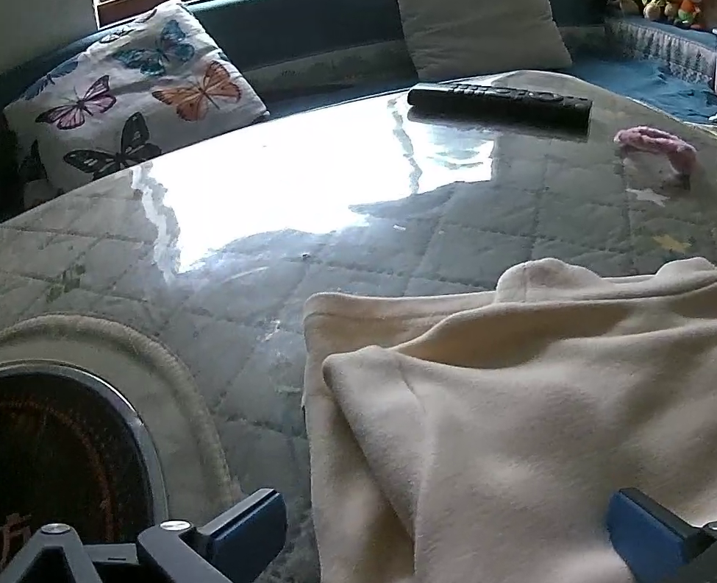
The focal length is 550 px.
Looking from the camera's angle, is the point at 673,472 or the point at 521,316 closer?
the point at 673,472

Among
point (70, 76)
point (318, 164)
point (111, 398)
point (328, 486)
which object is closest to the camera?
point (328, 486)

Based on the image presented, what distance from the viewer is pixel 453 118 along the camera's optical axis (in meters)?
0.454

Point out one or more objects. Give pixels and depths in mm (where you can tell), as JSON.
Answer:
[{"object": "cream fleece garment", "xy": [593, 422], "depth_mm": 156}, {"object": "glass-topped quilted table", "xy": [167, 230]}, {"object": "long black remote control", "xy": [501, 101], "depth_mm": 448}, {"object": "butterfly-print cushion", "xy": [130, 98], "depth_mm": 1260}]

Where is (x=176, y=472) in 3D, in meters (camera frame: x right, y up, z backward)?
(-0.071, -0.066, -0.194)

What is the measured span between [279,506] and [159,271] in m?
0.206

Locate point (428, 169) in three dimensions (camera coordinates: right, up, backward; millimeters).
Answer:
(46, 85, -371)

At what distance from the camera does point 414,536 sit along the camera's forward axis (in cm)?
12.8

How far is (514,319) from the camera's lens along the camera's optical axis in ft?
0.654

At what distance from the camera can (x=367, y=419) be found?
0.549 feet

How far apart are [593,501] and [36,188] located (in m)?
1.466

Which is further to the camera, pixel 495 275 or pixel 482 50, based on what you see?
pixel 482 50

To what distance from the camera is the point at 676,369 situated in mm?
167

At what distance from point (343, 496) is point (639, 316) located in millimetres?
129

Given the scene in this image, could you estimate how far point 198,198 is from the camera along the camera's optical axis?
1.234 ft

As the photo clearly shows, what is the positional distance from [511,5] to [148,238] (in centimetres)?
175.4

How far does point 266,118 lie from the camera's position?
145.6 centimetres

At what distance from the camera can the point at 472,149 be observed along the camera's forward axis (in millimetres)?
395
